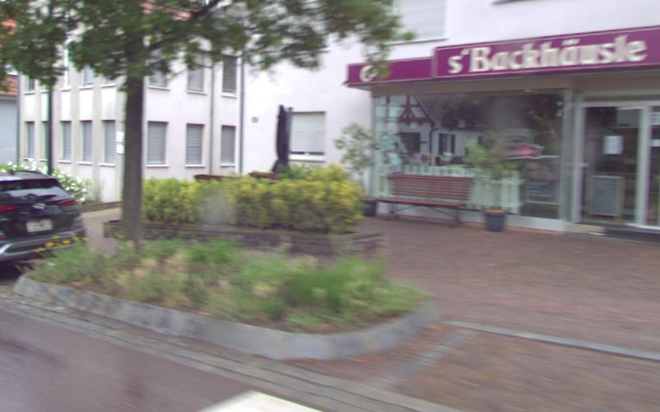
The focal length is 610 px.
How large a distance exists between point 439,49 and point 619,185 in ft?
13.9

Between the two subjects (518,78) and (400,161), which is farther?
(400,161)

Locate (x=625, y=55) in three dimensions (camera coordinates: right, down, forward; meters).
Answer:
(4.67, -2.33, 9.98)

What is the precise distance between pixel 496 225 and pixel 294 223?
12.0ft

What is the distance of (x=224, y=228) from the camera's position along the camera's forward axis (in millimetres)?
11359

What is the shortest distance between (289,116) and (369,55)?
23.3 ft

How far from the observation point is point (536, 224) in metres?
11.5

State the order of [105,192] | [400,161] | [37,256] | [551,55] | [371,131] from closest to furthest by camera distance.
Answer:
[37,256], [551,55], [400,161], [371,131], [105,192]

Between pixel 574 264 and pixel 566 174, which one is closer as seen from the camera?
pixel 574 264

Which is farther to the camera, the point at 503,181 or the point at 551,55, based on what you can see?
the point at 503,181

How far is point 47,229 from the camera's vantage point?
8529mm

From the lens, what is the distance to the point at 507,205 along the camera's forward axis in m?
11.9

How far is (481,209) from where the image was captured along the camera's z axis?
13.1 meters

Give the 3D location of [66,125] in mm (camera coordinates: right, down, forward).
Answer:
(-10336, -3069, 22899)

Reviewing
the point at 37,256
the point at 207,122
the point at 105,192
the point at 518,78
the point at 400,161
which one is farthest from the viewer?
the point at 207,122

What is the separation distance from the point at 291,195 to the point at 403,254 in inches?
86.7

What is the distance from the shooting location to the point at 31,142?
24.6 metres

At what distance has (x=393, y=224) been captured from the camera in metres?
12.0

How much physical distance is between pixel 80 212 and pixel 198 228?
281cm

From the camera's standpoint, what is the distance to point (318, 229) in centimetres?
1038

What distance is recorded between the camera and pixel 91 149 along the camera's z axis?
2161 centimetres

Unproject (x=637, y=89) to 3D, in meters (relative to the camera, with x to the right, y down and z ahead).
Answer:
(5.35, -1.99, 11.02)

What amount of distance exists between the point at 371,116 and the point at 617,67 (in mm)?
5466
